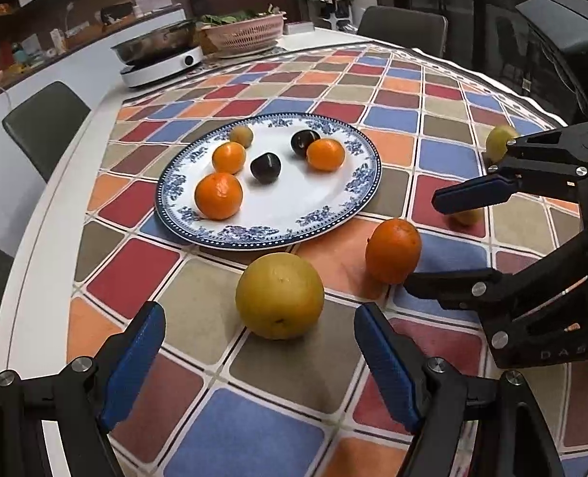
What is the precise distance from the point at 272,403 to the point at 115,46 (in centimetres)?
88.5

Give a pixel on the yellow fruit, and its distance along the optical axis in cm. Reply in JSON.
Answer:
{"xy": [280, 295], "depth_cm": 14.2}

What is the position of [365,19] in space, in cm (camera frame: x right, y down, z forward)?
(27.5, -75.0, 79.7)

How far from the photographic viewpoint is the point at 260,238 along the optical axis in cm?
21.0

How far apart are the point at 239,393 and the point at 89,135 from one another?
584mm

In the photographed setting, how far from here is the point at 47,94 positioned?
592mm

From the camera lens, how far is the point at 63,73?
1187mm

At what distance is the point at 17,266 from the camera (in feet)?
0.757

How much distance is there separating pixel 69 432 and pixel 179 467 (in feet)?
0.351

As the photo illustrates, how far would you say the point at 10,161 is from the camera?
2.281 ft

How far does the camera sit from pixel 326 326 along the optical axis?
172 millimetres

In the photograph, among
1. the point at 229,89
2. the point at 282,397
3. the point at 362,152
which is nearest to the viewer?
the point at 282,397

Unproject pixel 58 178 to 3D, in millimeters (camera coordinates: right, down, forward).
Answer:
(-386, -98, 364)

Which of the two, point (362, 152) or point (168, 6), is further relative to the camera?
point (168, 6)

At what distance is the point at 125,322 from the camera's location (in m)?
0.183

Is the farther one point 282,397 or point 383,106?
point 383,106

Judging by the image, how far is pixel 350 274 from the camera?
7.72 inches

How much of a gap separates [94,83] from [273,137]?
1.831 meters
